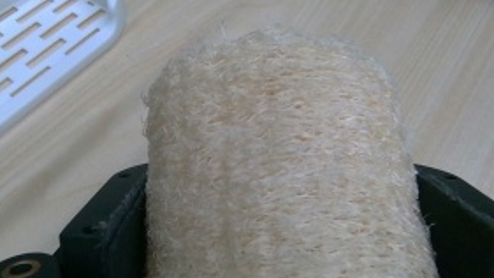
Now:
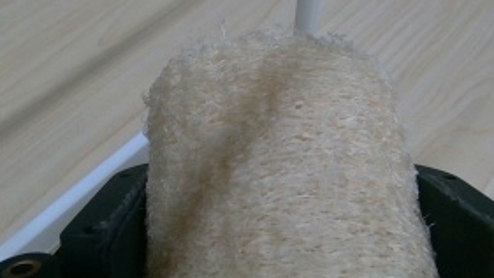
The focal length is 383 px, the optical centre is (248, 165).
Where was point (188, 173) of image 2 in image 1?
moved
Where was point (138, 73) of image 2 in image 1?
out of view
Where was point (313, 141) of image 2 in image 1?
moved
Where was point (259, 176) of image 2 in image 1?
moved
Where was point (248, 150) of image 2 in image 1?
moved
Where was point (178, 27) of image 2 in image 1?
out of view
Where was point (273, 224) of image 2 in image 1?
moved
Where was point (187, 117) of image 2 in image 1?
moved
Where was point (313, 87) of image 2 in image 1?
moved
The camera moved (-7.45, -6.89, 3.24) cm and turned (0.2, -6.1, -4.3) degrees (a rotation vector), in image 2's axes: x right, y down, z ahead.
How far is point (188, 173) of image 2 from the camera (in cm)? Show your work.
Match in image 1: it moved, so can't triangulate
Depth by eye ≈ 6.2 cm
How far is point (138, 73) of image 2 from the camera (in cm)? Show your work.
Match in image 1: out of view, so can't triangulate
Depth by eye ≈ 19.3 cm
